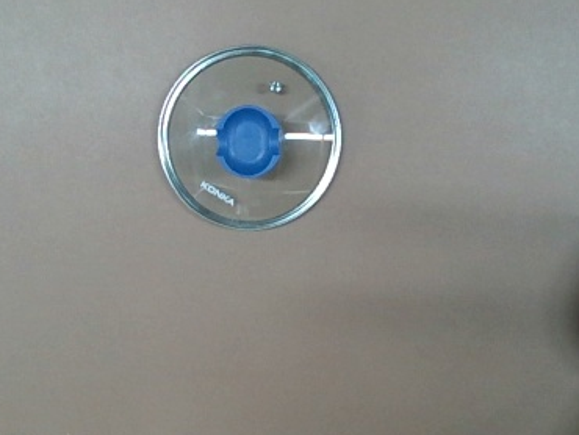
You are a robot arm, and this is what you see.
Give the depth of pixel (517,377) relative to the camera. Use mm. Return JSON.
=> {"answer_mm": 631}
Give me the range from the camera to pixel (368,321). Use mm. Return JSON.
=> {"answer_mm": 614}
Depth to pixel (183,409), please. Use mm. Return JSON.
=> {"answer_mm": 616}
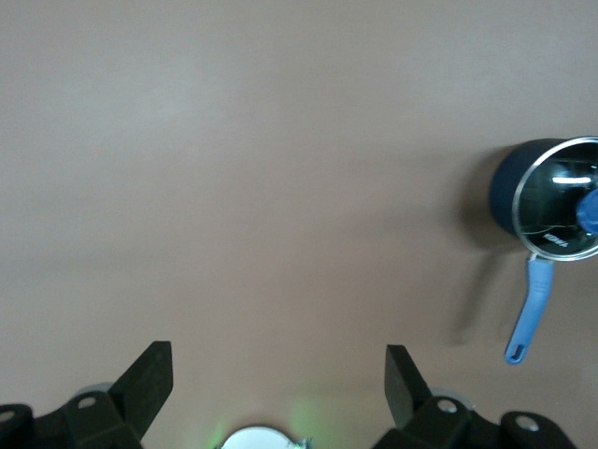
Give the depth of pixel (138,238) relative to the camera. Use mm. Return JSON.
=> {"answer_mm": 590}
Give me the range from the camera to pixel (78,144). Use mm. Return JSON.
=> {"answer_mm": 549}
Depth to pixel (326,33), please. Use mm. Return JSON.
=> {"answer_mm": 510}
